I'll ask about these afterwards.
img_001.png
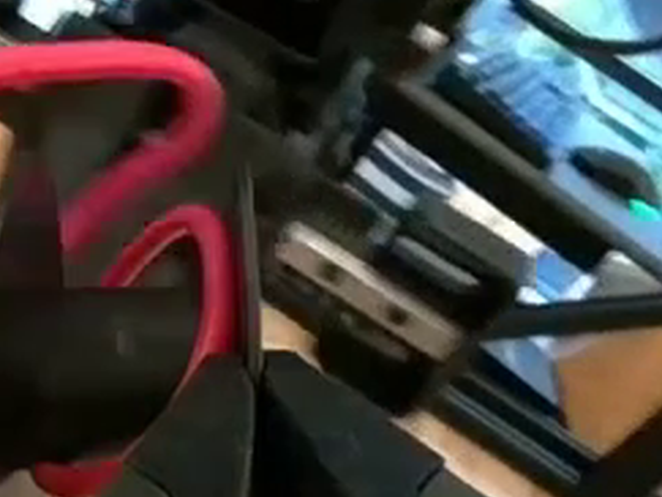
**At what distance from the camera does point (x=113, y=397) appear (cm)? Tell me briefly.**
Approximately 12.0 centimeters.

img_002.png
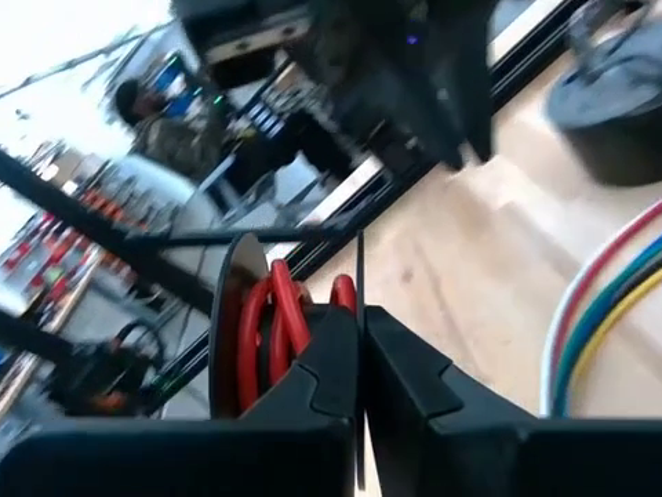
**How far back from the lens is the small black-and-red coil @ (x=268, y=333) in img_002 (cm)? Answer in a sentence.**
The small black-and-red coil @ (x=268, y=333) in img_002 sits about 11.5 centimeters away.

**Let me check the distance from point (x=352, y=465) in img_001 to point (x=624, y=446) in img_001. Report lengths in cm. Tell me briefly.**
Approximately 68.3 centimeters.

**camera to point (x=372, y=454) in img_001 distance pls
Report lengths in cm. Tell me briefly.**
7.6 centimeters, roughly.

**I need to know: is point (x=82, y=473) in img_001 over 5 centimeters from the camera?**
yes

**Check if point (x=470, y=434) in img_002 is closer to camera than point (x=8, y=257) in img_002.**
yes

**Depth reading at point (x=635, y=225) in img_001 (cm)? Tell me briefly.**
About 104.1 centimeters from the camera.

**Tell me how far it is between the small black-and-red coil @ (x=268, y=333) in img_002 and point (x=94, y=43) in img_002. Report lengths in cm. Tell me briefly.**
507.8 centimeters

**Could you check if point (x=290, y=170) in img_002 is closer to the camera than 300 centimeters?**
yes

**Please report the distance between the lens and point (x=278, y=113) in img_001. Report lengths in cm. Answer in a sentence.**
That's 22.7 centimeters.

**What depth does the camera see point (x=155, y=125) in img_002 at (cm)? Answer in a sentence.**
The camera is 240.3 centimeters from point (x=155, y=125) in img_002.

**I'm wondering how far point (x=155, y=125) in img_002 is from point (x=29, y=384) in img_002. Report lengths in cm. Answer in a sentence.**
My estimate is 169.5 centimeters.

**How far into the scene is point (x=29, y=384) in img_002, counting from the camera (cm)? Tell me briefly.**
Looks like 256.4 centimeters.

